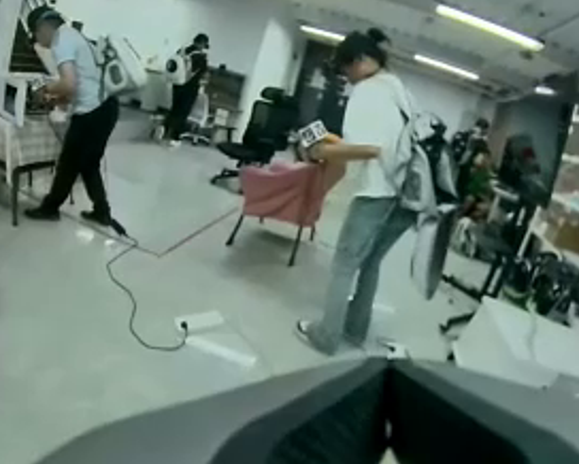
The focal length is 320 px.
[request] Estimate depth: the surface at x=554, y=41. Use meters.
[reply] about 2.781 m
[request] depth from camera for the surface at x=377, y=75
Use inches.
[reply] about 49.6 in
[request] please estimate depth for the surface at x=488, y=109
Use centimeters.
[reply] about 408.1 cm
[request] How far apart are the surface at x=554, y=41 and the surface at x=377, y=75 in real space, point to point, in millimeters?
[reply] about 3763 mm
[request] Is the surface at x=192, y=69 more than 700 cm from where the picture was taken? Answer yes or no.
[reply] no
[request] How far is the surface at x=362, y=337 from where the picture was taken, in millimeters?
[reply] about 1737 mm
